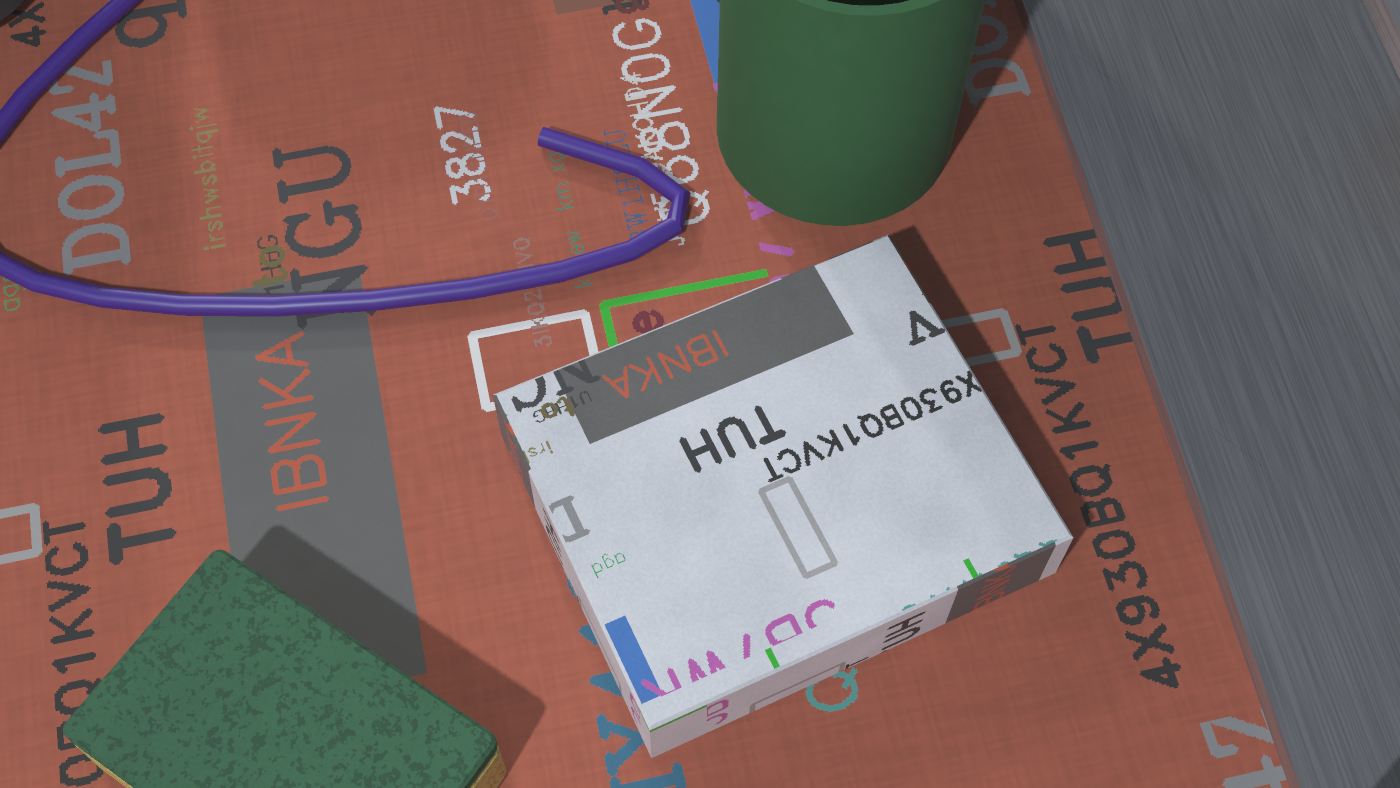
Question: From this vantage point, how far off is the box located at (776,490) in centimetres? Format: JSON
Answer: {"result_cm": 44.0}

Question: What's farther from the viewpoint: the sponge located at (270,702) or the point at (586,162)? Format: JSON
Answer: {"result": "point at (586,162)"}

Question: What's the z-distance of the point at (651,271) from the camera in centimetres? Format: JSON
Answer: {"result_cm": 49.9}

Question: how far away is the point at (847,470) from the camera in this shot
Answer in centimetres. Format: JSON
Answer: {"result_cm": 44.3}

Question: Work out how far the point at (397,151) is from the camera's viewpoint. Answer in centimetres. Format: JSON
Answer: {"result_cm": 51.6}

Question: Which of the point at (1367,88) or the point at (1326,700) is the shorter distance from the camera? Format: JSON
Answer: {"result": "point at (1326,700)"}

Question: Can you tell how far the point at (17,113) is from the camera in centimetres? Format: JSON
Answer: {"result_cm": 51.6}

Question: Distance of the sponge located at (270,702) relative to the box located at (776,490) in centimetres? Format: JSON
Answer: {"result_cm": 13.1}

